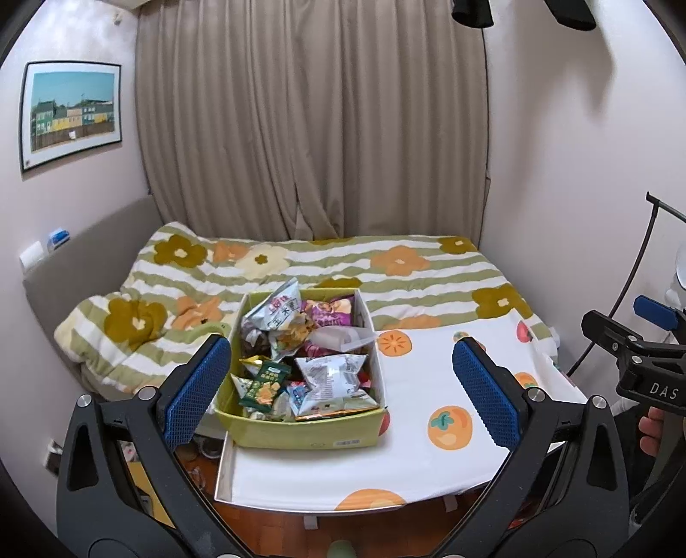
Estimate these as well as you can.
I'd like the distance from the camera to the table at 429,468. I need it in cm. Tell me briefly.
The distance between the lens and the table at 429,468 is 30.7 centimetres.
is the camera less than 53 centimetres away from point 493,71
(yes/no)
No
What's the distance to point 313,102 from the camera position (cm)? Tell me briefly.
From where the picture was taken, point 313,102 is about 114.2 centimetres away.
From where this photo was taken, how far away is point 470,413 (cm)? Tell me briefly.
The depth of point 470,413 is 38.8 centimetres.
